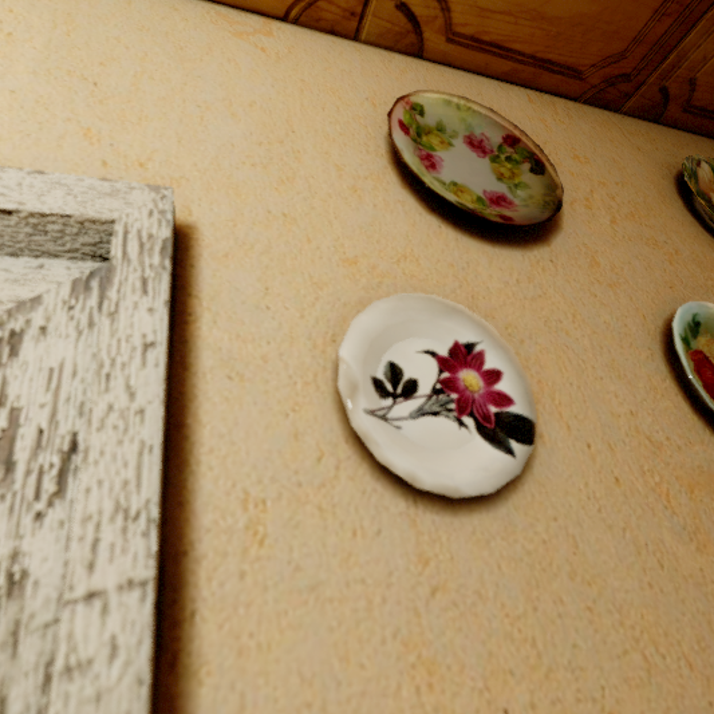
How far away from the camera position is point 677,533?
0.59 meters

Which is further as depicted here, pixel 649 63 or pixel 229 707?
pixel 649 63

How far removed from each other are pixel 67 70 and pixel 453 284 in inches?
26.5

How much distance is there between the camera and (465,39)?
981mm

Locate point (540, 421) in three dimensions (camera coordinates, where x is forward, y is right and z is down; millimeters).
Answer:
(601, 253, 87)

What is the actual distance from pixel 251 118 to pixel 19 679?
75 centimetres

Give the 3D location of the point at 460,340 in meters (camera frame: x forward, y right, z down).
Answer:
(0.60, 0.14, -0.02)

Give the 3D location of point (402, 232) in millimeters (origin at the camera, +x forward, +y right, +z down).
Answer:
(691, 74, -206)

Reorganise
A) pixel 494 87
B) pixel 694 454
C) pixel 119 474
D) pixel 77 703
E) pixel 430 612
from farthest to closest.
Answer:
1. pixel 494 87
2. pixel 694 454
3. pixel 430 612
4. pixel 119 474
5. pixel 77 703

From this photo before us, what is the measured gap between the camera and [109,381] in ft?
1.26

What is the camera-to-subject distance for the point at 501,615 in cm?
46

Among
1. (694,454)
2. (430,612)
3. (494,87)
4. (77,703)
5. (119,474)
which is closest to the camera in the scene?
(77,703)

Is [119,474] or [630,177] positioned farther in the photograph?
[630,177]

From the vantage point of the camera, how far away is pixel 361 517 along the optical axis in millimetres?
462

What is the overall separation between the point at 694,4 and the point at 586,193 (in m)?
0.58

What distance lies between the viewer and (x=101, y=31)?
0.68 metres

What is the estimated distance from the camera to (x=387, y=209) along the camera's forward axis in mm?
706

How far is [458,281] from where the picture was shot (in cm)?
68

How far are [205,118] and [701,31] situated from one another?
50.4 inches

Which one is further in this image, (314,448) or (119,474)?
(314,448)

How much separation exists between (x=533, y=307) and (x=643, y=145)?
0.88 meters

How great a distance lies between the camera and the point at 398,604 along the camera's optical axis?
1.43 feet

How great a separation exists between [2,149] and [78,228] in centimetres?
20
